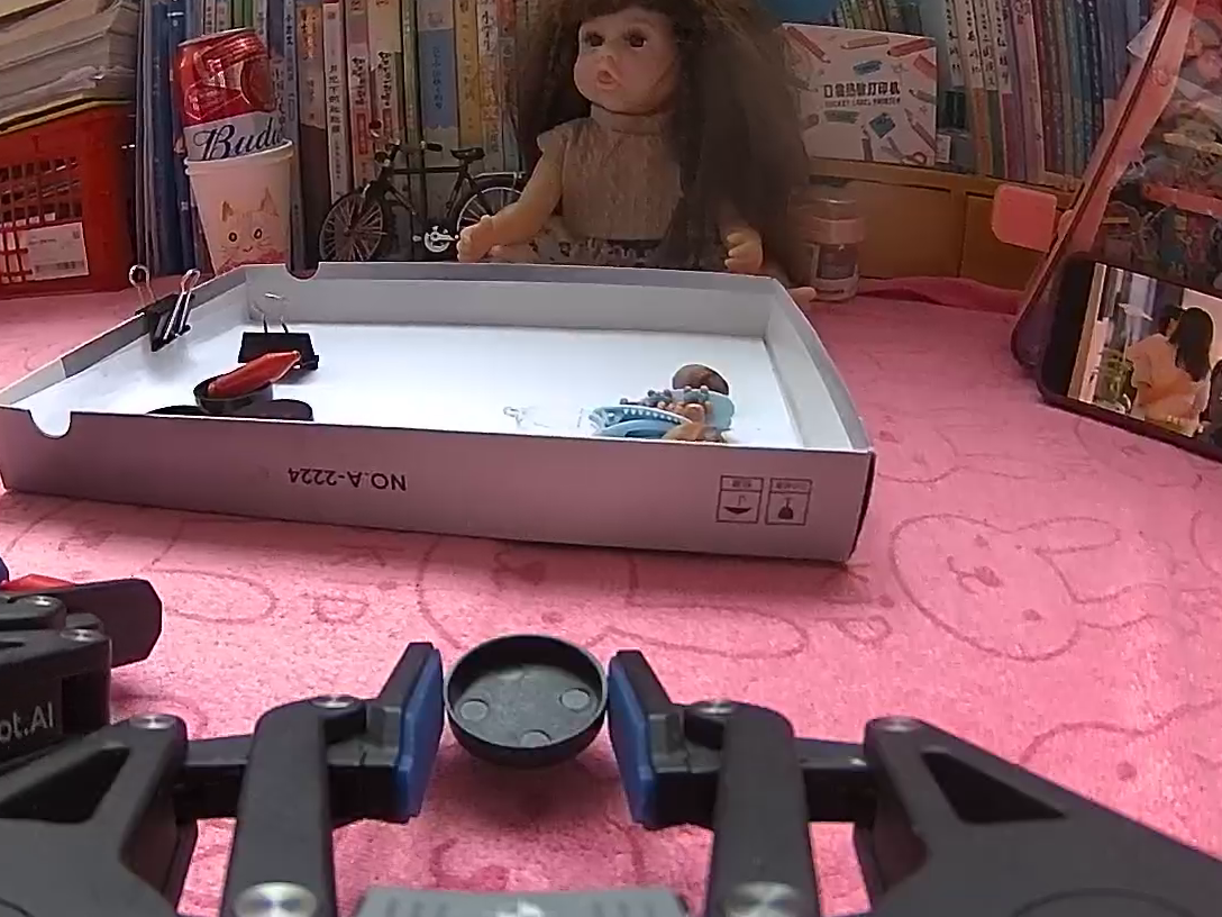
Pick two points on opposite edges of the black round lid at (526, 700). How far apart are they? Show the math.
Physical size ≈ 2.5 cm
Edge pixels: (526, 635), (526, 766)
Size in pixels = 766 - 635 = 131 px
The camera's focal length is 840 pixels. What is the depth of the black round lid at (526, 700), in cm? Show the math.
Distance = focal length · physical size / size in pixels = 840 · 2.5 / 131 = 16.0 cm
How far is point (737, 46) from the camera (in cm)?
42.0
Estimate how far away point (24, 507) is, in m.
0.263
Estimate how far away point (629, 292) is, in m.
0.433
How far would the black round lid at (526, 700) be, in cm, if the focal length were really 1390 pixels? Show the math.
Distance = focal length · physical size / size in pixels = 1390 · 2.5 / 131 = 26.5 cm
